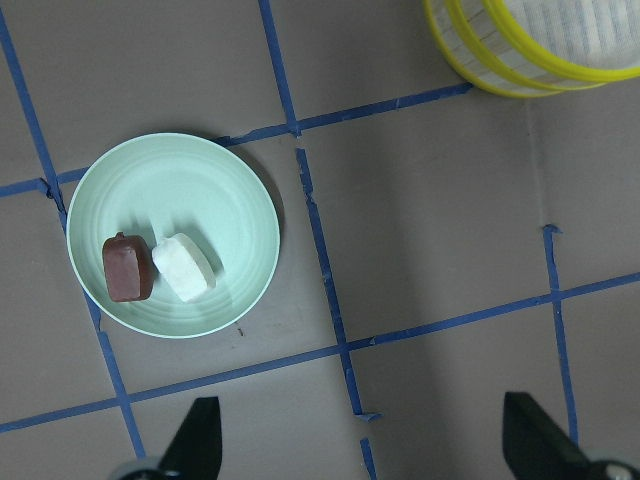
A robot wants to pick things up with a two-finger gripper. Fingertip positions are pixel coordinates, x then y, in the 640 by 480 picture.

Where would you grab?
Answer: [[159, 278], [218, 247]]

